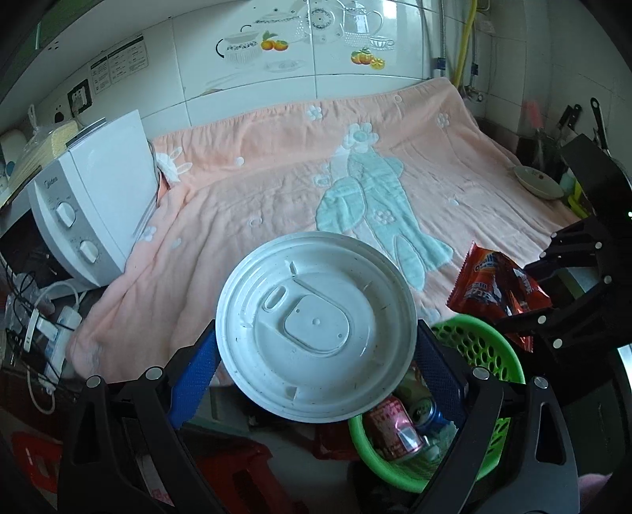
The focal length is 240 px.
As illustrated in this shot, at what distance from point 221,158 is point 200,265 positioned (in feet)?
1.070

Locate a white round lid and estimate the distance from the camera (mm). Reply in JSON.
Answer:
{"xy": [316, 328], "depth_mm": 115}

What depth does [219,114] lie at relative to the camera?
1.607 ft

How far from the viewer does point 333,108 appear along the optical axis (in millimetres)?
537

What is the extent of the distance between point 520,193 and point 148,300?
823 millimetres

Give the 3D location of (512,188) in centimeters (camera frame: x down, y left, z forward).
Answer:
(-17.6, -51.4, 47.4)

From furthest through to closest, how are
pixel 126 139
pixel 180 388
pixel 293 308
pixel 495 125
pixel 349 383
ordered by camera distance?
pixel 495 125 → pixel 126 139 → pixel 293 308 → pixel 349 383 → pixel 180 388

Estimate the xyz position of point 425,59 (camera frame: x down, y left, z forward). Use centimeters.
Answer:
(-57.3, -31.3, 48.5)

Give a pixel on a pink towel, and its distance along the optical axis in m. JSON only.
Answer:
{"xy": [253, 206], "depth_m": 0.448}

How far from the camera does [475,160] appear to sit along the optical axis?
554 mm

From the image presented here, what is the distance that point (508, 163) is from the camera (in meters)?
0.537

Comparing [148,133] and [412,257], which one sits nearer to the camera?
[412,257]

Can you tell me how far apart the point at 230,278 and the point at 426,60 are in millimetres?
779

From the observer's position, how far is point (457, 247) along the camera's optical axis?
339 millimetres

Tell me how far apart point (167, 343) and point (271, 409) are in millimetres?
225

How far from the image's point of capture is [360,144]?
61.2 cm

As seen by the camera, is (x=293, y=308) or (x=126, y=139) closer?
(x=293, y=308)

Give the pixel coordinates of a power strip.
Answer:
[55,336]

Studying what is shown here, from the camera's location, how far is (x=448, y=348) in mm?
84

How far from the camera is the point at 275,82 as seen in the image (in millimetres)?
473
